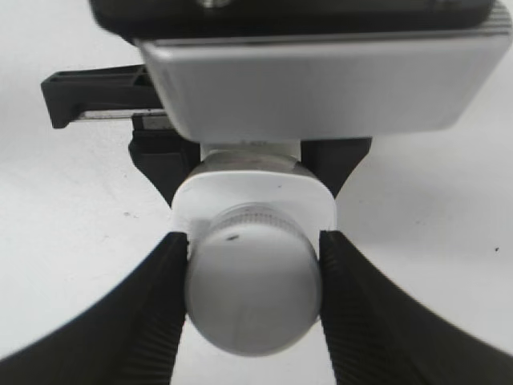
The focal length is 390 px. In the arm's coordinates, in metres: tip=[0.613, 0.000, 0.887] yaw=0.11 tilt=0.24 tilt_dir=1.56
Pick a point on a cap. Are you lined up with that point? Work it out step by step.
Cap: at (250, 277)
Going straight down, the gripper lands at: (254, 260)
Gap right in the picture ≈ -0.003 m
Gap up in the picture ≈ 0.002 m
Picture right, in the arm's axes = (cos(yaw), sin(yaw)) = (cos(0.11), sin(0.11)) = (0.994, 0.110)
Picture up, in the arm's axes = (-sin(yaw), cos(yaw)) = (-0.110, 0.994)
Move = gap right × picture right + gap up × picture up = -0.003 × (0.994, 0.110) + 0.002 × (-0.110, 0.994) = (-0.003, 0.002) m
New position = tip + move = (0.613, 0.000) + (-0.003, 0.002) = (0.610, 0.002) m
Length of the move = √((-0.003)² + 0.002²) = 0.004 m
Lined up (within 0.02 m)? 0.004 < 0.02, so yes
